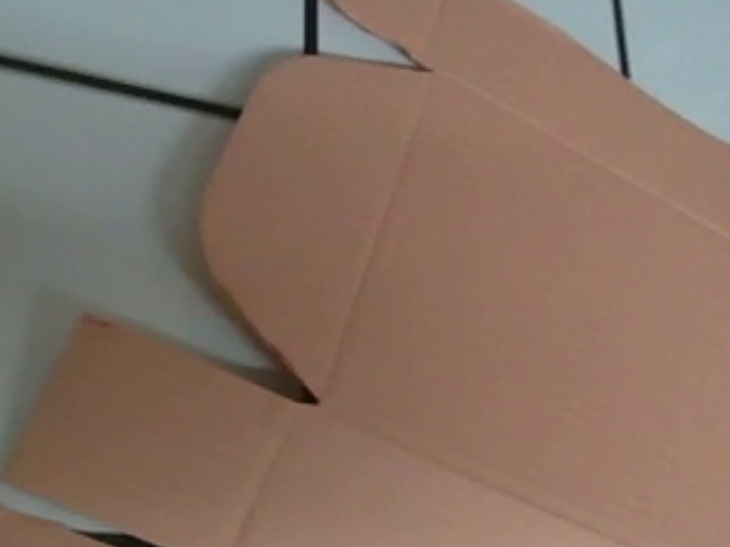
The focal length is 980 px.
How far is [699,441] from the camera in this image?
252 millimetres

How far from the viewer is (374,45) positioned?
0.855 feet

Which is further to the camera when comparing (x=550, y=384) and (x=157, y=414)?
(x=550, y=384)

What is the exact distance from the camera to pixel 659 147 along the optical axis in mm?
290

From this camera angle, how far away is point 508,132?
268mm

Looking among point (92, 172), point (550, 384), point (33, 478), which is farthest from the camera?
point (550, 384)

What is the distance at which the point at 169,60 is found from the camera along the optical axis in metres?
0.235

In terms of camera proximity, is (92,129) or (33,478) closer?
(33,478)

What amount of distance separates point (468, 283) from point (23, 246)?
0.102m

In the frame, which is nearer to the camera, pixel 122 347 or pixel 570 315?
pixel 122 347

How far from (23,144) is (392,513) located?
0.109 metres

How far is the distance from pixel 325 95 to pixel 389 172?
2.4 cm

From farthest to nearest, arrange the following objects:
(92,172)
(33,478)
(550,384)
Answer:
1. (550,384)
2. (92,172)
3. (33,478)

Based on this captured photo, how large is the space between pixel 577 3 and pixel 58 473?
20.4cm

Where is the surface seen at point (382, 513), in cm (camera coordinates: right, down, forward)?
(0.4, 5.2, 21.0)

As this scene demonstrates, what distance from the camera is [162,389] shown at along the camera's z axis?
20.2 centimetres

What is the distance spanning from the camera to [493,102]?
270mm

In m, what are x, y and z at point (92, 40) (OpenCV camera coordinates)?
(-0.060, -0.051, 0.229)

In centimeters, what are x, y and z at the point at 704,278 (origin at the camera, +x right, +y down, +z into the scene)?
(9.8, 0.1, 27.6)

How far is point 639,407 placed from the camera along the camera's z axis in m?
0.249

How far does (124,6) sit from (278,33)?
0.037 meters

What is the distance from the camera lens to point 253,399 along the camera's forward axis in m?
0.209
